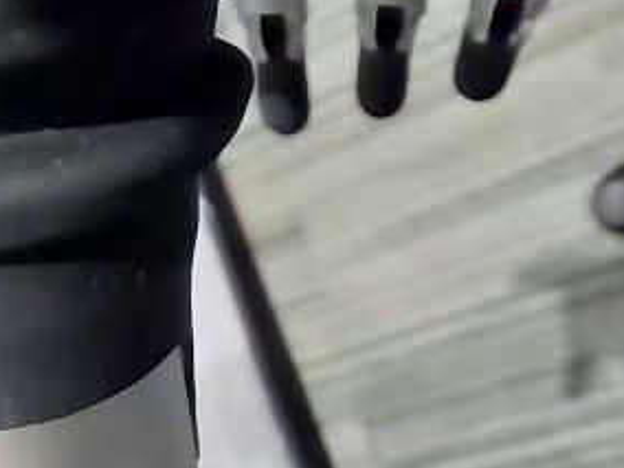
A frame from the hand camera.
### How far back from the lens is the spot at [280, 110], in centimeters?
18.8 cm

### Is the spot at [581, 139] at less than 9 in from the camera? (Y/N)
N

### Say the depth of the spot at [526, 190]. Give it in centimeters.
55.6 cm

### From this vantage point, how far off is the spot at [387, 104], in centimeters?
19.6 cm

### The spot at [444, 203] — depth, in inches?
23.4 in

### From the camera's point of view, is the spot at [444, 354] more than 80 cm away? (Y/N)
N

